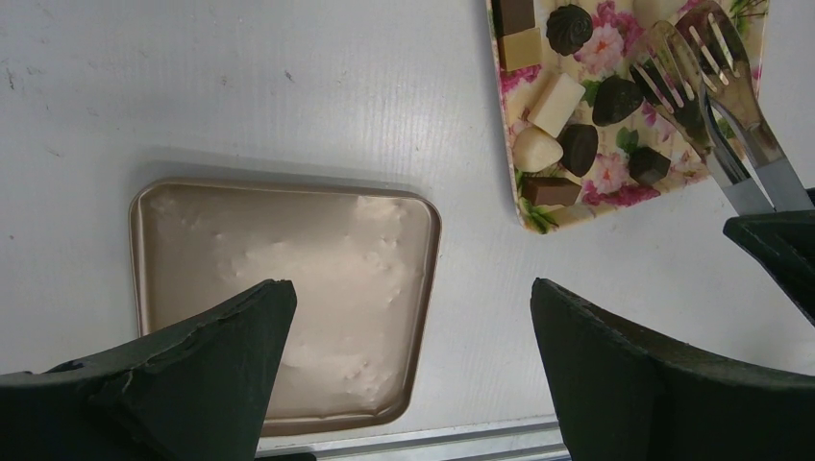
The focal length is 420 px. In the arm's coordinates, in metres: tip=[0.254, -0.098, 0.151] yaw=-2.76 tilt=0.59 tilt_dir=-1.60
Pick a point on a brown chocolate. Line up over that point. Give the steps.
Brown chocolate: at (547, 191)
Going straight down, the gripper lands at: (359, 197)
Gap right in the image ≈ 0.127 m
Gap up in the image ≈ 0.000 m
Image right, in the arm's axes = (cos(yaw), sin(yaw)) = (cos(-2.76), sin(-2.76)) = (-0.928, -0.372)
Image up, in the arm's axes = (-sin(yaw), cos(yaw)) = (0.372, -0.928)
Move = gap right * image right + gap up * image up = 0.127 * (-0.928, -0.372) + 0.000 * (0.372, -0.928) = (-0.118, -0.047) m
Target = tip + move = (0.254, -0.098) + (-0.118, -0.047) = (0.136, -0.145) m
Distance to move = sqrt((-0.118)^2 + (-0.047)^2) = 0.127 m
Already lined up (within 0.02 m)? 0.127 >= 0.02, so no
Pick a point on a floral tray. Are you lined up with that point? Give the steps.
Floral tray: at (609, 192)
Going straight down, the gripper lands at: (359, 197)
Gap right in the image ≈ 0.196 m
Gap up in the image ≈ -0.009 m
Image right, in the arm's axes = (cos(yaw), sin(yaw)) = (cos(-2.76), sin(-2.76)) = (-0.928, -0.372)
Image up, in the arm's axes = (-sin(yaw), cos(yaw)) = (0.372, -0.928)
Move = gap right * image right + gap up * image up = 0.196 * (-0.928, -0.372) + (-0.009) * (0.372, -0.928) = (-0.185, -0.065) m
Target = tip + move = (0.254, -0.098) + (-0.185, -0.065) = (0.069, -0.163) m
Distance to move = sqrt((-0.185)^2 + (-0.065)^2) = 0.196 m
Lined up (within 0.02 m)? 0.196 >= 0.02, so no
